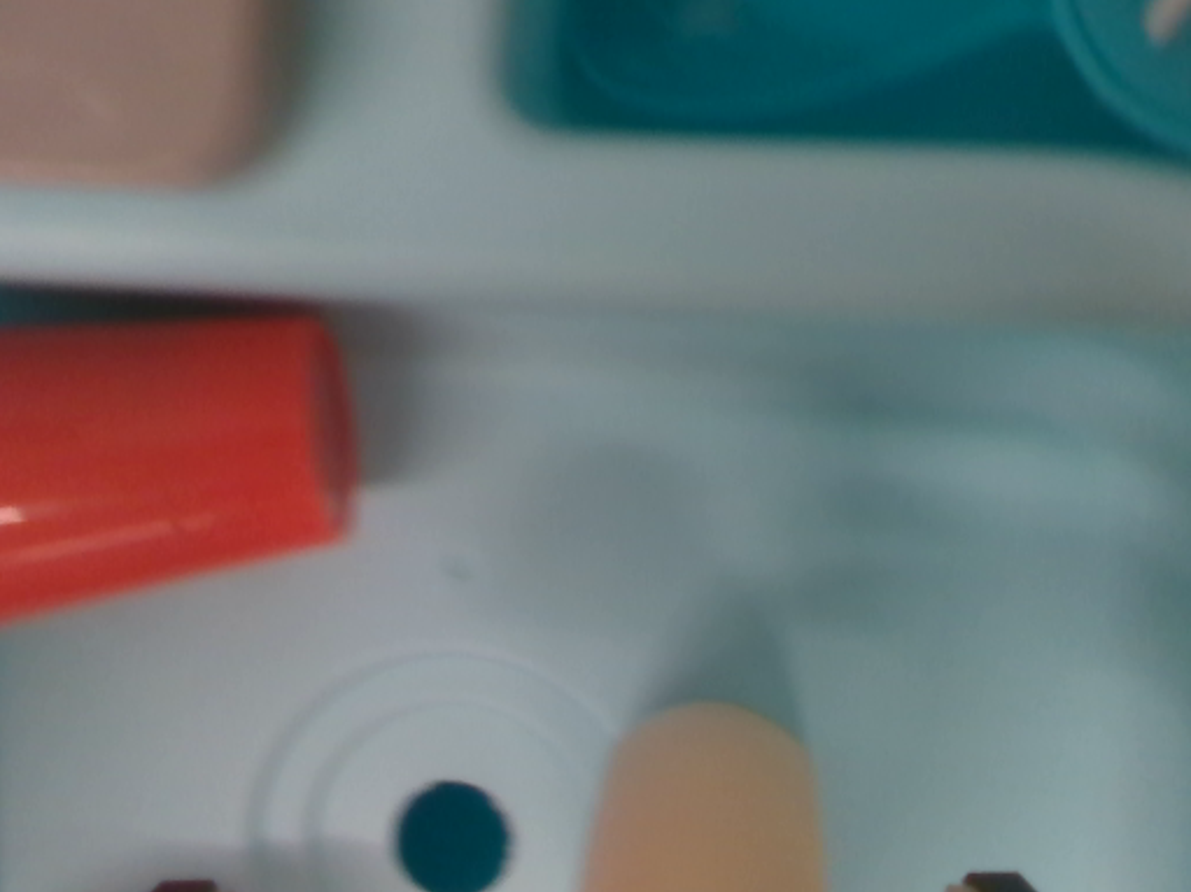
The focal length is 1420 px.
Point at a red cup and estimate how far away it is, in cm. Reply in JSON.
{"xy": [94, 471], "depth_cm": 17.2}
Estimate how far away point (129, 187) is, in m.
0.128
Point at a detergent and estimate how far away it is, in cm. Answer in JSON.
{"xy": [700, 841], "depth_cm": 16.0}
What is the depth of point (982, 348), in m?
0.192
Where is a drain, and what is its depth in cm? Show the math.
Location: (453, 839)
Edges: (413, 801), (493, 882)
Span in pixels = sqrt((493 - 413)**2 + (882 - 801)**2) = 114 px
True span ~ 1.7 cm
Distance from the camera = focal length * true span / span in pixels = 1420 * 1.7 / 114 = 21.2 cm
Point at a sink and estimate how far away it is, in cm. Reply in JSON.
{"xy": [961, 548], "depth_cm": 20.1}
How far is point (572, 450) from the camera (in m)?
0.202
